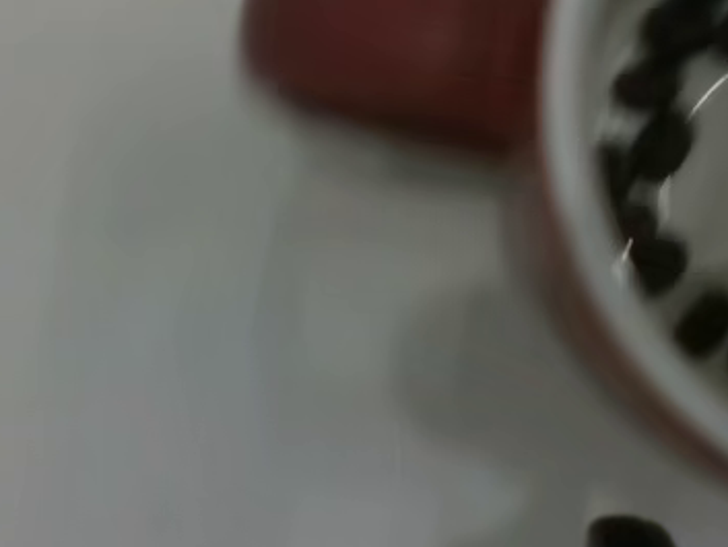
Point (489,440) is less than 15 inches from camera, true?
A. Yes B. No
A
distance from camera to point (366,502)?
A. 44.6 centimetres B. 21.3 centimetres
B
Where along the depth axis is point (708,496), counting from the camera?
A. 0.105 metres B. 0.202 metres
B
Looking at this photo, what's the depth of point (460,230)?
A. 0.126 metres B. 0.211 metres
B
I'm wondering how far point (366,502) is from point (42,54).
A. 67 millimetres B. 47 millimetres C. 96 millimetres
C
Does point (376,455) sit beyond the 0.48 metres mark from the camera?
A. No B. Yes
A
